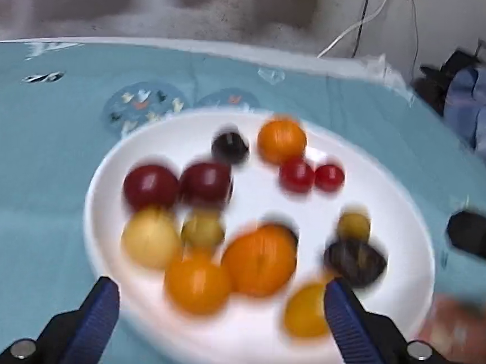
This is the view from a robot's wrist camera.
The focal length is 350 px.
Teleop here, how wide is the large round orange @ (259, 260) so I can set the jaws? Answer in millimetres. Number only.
42
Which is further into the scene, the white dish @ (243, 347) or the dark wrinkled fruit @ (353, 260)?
dark wrinkled fruit
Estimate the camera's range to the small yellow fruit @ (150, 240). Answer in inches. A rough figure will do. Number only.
7
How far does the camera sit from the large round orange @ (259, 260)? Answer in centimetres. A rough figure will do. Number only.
19
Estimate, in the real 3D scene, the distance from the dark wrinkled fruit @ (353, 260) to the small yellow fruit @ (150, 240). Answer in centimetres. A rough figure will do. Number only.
13
